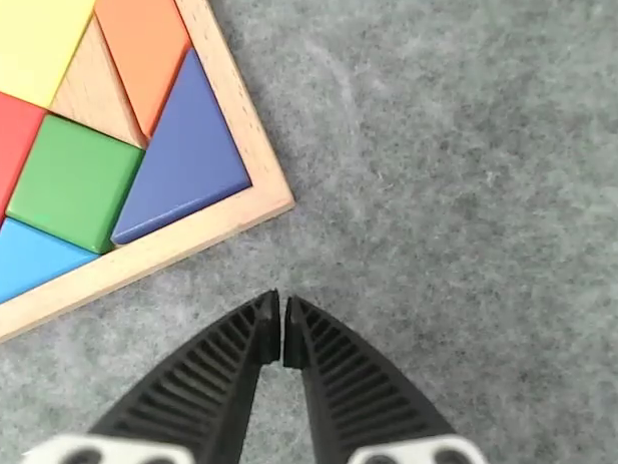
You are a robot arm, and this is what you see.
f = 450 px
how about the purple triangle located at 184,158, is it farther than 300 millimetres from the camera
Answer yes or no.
No.
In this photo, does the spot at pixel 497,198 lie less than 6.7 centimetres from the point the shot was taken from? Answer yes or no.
No.
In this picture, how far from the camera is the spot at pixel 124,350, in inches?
It's 6 inches away.
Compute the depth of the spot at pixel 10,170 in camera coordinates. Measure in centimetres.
The spot at pixel 10,170 sits about 15 centimetres away.
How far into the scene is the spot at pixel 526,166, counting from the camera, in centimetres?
Somewhere near 13 centimetres.
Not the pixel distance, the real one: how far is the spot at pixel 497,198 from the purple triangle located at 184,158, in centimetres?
The distance is about 9 centimetres.
